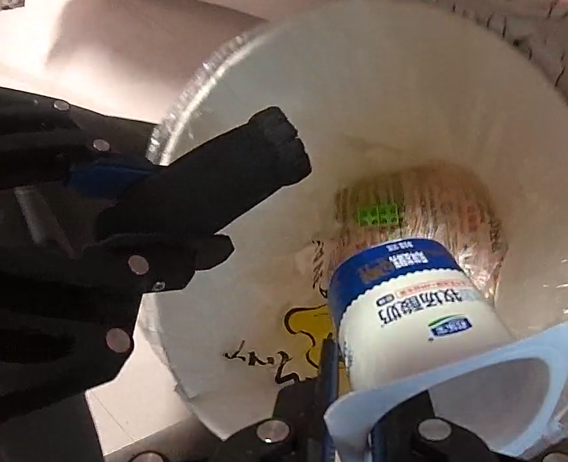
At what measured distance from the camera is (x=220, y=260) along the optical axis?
156mm

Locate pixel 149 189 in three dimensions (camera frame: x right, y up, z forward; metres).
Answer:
(-0.050, 0.016, 0.143)

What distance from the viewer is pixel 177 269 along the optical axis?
13.4 cm

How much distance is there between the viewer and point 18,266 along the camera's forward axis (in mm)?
88

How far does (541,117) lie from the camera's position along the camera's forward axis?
0.155 m

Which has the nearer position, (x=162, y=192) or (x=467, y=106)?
(x=162, y=192)

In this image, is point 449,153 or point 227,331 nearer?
point 227,331

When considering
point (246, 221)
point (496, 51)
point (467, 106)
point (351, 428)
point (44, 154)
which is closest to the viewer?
point (351, 428)

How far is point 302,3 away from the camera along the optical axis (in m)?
0.235

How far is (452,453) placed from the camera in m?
0.064

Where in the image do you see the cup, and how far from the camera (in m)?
(408, 325), 0.093 m

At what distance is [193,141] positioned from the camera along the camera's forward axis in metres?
0.230

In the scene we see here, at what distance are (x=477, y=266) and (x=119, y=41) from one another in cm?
77.8

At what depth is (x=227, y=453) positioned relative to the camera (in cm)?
7.2

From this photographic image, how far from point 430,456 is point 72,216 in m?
0.230

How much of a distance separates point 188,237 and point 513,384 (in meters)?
0.118

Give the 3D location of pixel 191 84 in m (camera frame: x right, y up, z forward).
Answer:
(-0.055, 0.084, 0.218)

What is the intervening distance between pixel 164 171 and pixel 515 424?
0.151 metres
